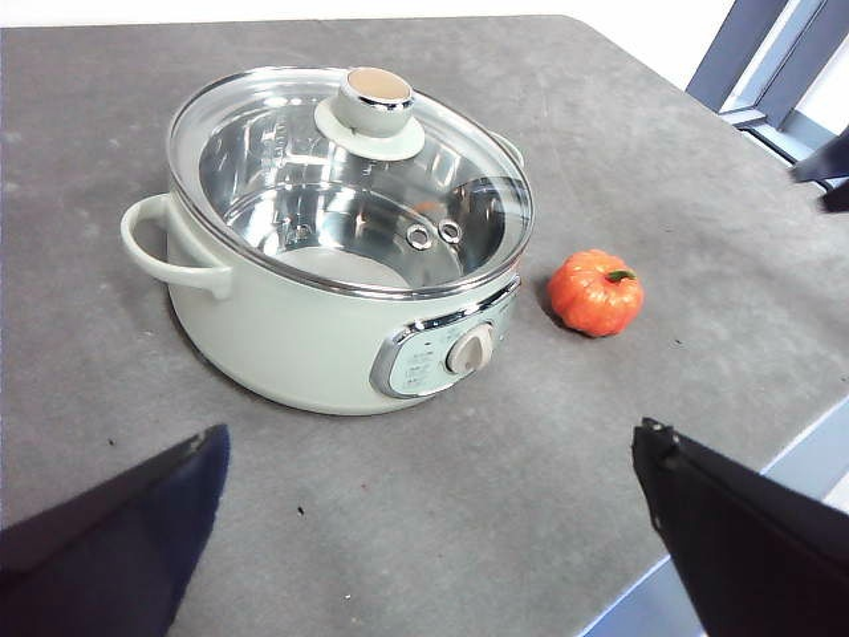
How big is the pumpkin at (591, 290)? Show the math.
True size ≈ 7.8 cm
Endpoints: (564, 263), (626, 325)
Apparent size = √((626 - 564)² + (325 - 263)²) = 88 px
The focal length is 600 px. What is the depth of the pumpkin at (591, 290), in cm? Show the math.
Depth = focal length · true size / apparent size = 600 · 7.8 / 88 = 53.2 cm
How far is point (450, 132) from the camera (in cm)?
46.8
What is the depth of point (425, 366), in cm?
37.5
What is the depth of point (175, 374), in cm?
41.7
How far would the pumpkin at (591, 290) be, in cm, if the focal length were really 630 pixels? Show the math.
Depth = focal length · true size / apparent size = 630 · 7.8 / 88 = 55.8 cm
